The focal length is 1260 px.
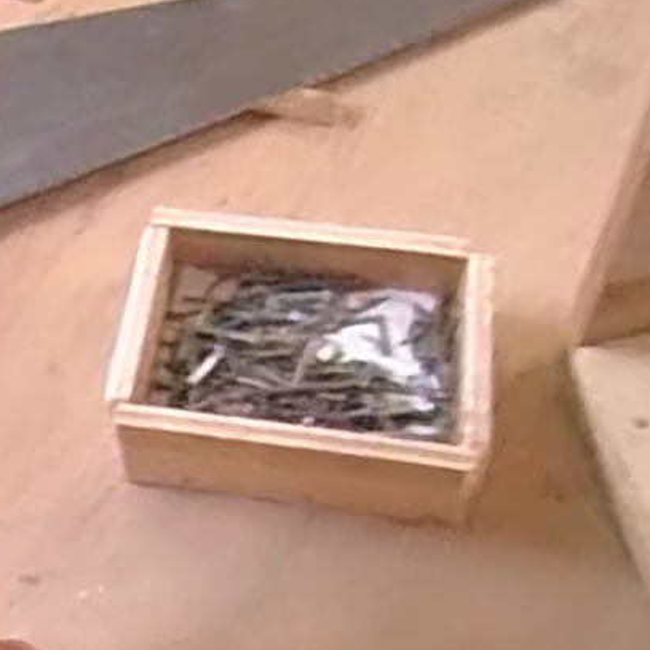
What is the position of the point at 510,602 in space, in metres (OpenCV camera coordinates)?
(0.060, 0.091, 0.434)

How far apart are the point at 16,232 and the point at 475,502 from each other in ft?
0.69

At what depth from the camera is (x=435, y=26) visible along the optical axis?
581 mm

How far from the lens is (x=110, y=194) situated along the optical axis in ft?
1.71

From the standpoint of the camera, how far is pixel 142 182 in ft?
1.72

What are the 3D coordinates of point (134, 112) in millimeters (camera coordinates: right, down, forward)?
(-84, -94, 545)

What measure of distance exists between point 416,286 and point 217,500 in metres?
0.11

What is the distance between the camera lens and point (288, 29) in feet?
1.90

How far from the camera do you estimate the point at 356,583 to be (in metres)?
0.44

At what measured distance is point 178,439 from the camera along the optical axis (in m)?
0.46

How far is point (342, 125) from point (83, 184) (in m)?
0.12

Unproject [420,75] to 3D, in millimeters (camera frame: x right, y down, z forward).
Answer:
(43, -113, 567)

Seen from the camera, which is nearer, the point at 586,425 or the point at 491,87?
the point at 586,425

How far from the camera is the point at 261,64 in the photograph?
1.856 feet

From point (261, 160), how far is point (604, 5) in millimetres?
186

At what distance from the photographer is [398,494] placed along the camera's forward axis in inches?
17.82

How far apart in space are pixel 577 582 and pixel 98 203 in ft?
0.77

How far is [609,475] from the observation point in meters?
0.44

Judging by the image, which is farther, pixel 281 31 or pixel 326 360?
pixel 281 31

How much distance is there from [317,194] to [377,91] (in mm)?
60

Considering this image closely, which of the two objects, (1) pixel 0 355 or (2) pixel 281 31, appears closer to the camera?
(1) pixel 0 355
